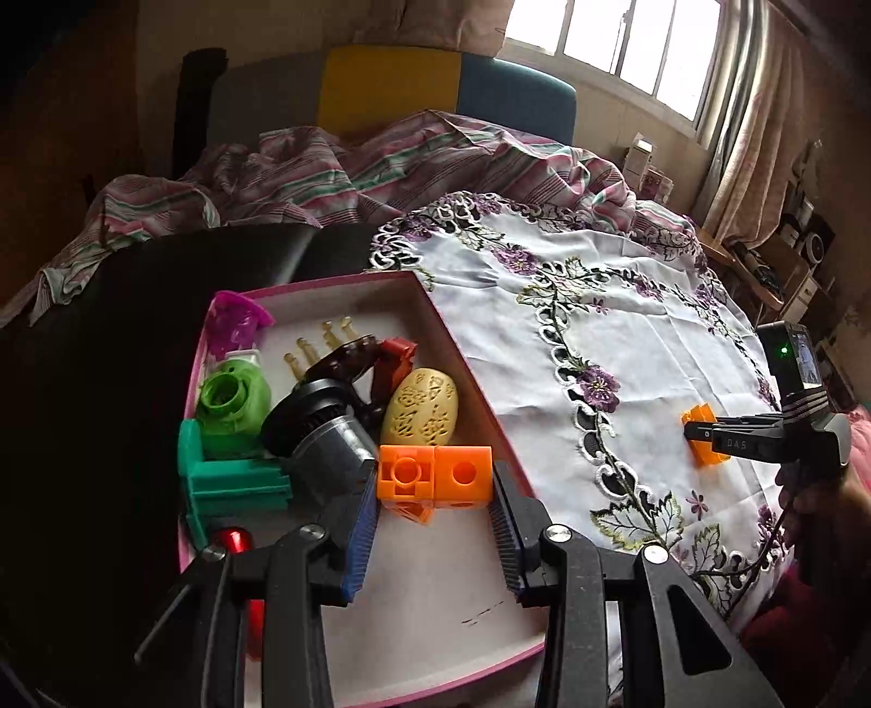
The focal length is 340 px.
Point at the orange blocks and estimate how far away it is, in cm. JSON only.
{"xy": [436, 471], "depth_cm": 10.7}
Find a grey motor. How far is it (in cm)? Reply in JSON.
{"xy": [321, 431], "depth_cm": 15.9}
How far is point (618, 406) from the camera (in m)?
0.272
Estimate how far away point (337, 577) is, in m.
0.065
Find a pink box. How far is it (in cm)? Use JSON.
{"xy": [424, 590], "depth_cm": 15.3}
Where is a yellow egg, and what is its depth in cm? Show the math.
Location: (419, 409)
Edge pixels: (387, 406), (458, 408)
Apparent size = √((458 − 387)² + (408 − 406)²) = 71 px
Real size ≈ 4.4 cm
Depth = focal length × real size / apparent size = 340 × 4.4 / 71 = 21.1 cm
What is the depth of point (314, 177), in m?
0.519
